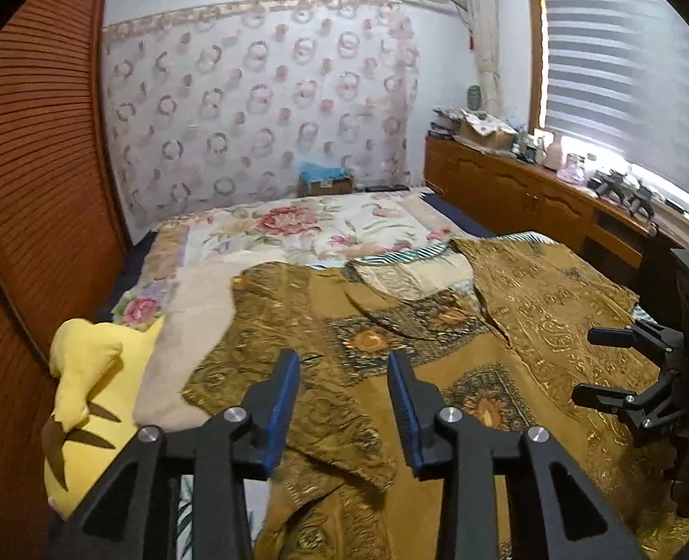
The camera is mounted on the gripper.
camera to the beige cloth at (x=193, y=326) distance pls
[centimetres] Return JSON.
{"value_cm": 26.1}
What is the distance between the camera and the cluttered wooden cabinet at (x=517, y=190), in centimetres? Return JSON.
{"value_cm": 142.0}
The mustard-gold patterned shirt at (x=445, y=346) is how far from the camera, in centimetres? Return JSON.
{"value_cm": 28.3}
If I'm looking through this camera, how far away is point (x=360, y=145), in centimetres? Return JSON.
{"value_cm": 200.7}
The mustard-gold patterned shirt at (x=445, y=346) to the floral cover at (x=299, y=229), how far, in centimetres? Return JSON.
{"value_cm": 97.3}
